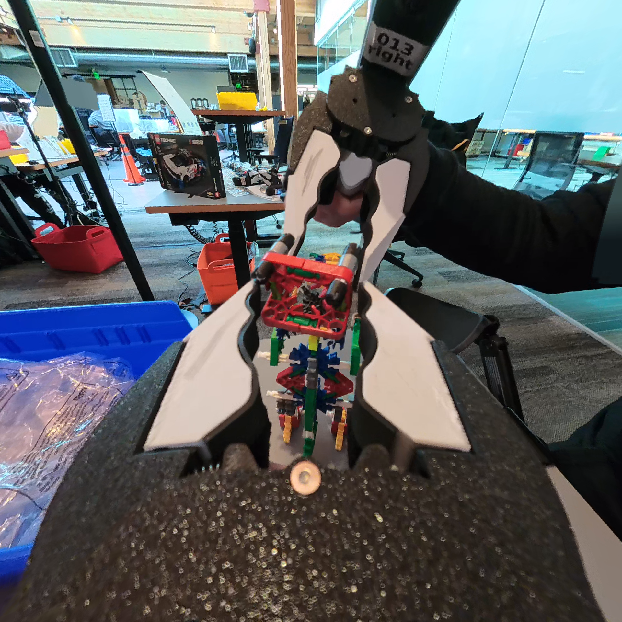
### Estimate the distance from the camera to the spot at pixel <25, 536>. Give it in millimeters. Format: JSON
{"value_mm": 156}

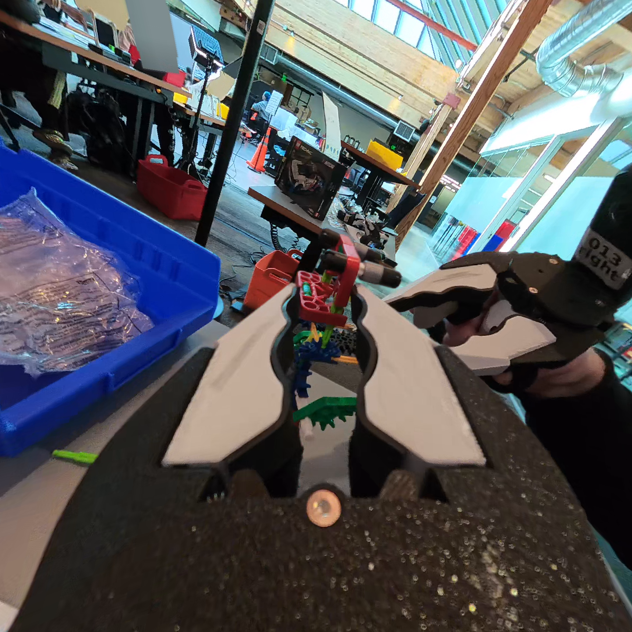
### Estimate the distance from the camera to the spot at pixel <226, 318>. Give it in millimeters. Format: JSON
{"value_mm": 1647}

